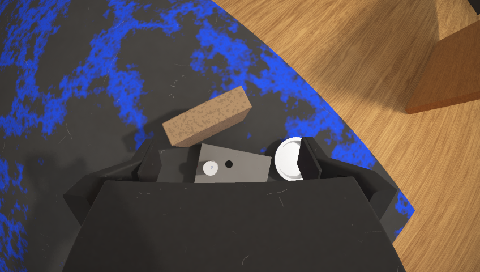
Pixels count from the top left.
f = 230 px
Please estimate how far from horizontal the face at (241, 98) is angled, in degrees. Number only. 0
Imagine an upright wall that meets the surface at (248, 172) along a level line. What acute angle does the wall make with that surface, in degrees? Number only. 90
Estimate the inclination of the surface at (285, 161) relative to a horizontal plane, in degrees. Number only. 0
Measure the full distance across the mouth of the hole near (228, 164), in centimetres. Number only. 1
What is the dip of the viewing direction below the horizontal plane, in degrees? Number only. 84
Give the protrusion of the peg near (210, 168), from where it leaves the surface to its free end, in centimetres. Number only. 2
